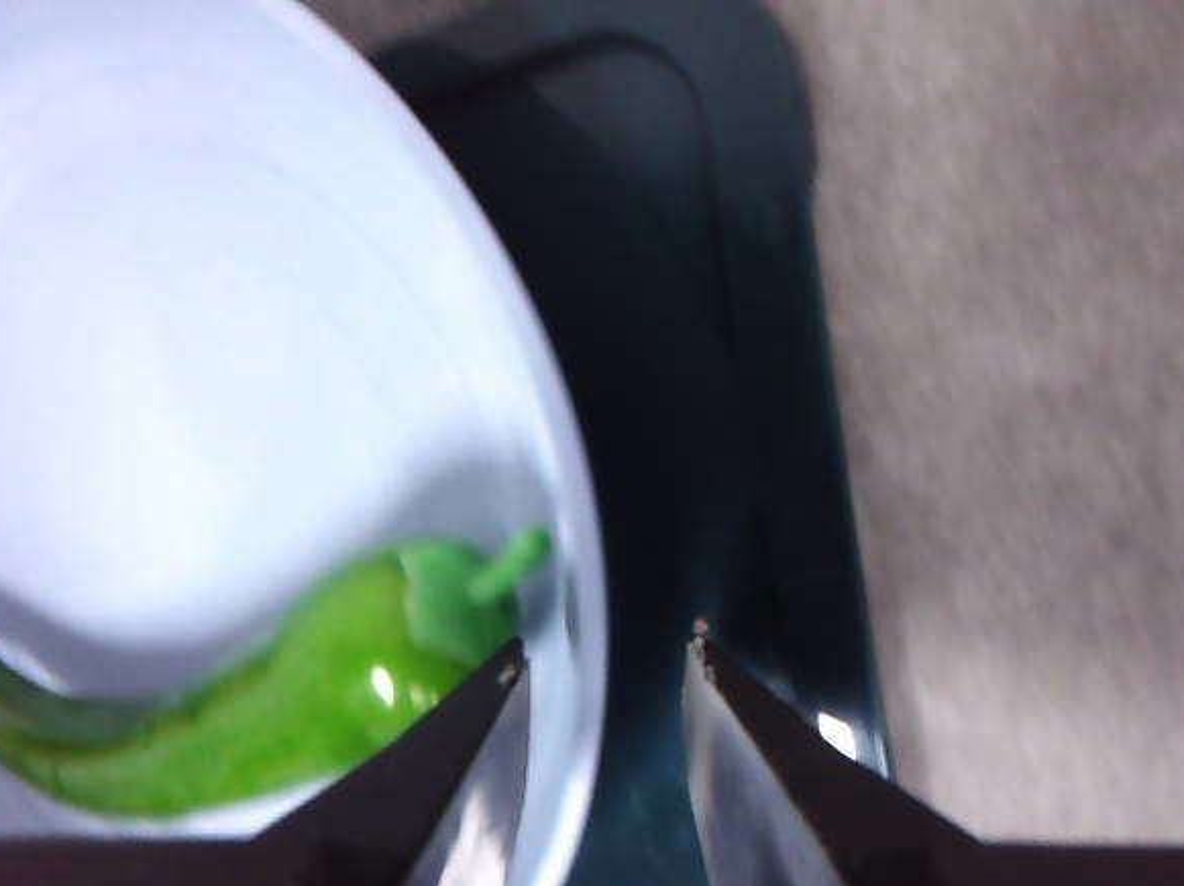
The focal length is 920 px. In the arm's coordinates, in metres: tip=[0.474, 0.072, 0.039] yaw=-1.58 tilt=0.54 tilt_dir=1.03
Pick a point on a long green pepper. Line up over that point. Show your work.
Long green pepper: pixel (249, 713)
Going straight down, the gripper lands at: (608, 663)
Gap right in the picture ≈ -0.052 m
Gap up in the picture ≈ -0.011 m
Picture right, in the arm's axes = (cos(yaw), sin(yaw)) = (cos(-1.58), sin(-1.58)) = (-0.009, -1.000)
Picture up, in the arm's axes = (-sin(yaw), cos(yaw)) = (1.000, -0.009)
Move = gap right × picture right + gap up × picture up = -0.052 × (-0.009, -1.000) + (-0.011) × (1.000, -0.009) = (-0.011, 0.052) m
Target = tip + move = (0.474, 0.072) + (-0.011, 0.052) = (0.463, 0.124) m
Distance to move = √((-0.011)² + 0.052²) = 0.053 m
Lined up before moving (within 0.02 m)? 0.053 ≥ 0.02, so no
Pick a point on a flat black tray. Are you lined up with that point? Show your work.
Flat black tray: pixel (736, 408)
Going straight down, the gripper lands at: (608, 663)
Gap right in the picture ≈ 0.014 m
Gap up in the picture ≈ 0.037 m
Picture right, in the arm's axes = (cos(yaw), sin(yaw)) = (cos(-1.58), sin(-1.58)) = (-0.009, -1.000)
Picture up, in the arm's axes = (-sin(yaw), cos(yaw)) = (1.000, -0.009)
Move = gap right × picture right + gap up × picture up = 0.014 × (-0.009, -1.000) + 0.037 × (1.000, -0.009) = (0.037, -0.014) m
Target = tip + move = (0.474, 0.072) + (0.037, -0.014) = (0.511, 0.058) m
Distance to move = √(0.037² + (-0.014)²) = 0.040 m
Lined up (within 0.02 m)? 0.040 ≥ 0.02, so no
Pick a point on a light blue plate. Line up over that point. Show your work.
Light blue plate: pixel (188, 306)
Going straight down, the gripper lands at: (608, 663)
Gap right in the picture ≈ -0.087 m
Gap up in the picture ≈ 0.053 m
Picture right, in the arm's axes = (cos(yaw), sin(yaw)) = (cos(-1.58), sin(-1.58)) = (-0.009, -1.000)
Picture up, in the arm's axes = (-sin(yaw), cos(yaw)) = (1.000, -0.009)
Move = gap right × picture right + gap up × picture up = -0.087 × (-0.009, -1.000) + 0.053 × (1.000, -0.009) = (0.054, 0.087) m
Target = tip + move = (0.474, 0.072) + (0.054, 0.087) = (0.528, 0.159) m
Distance to move = √(0.054² + 0.087²) = 0.102 m
Lined up before moving (within 0.02 m)? 0.102 ≥ 0.02, so no
